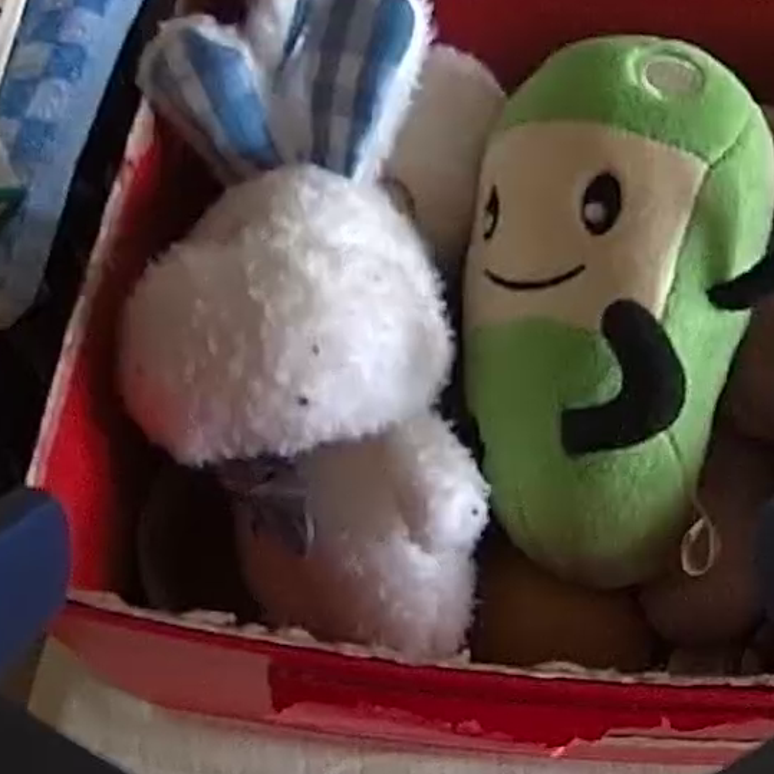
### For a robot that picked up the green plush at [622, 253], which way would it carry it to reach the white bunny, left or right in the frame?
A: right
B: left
B: left

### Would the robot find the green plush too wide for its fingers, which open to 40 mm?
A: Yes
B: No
A: Yes

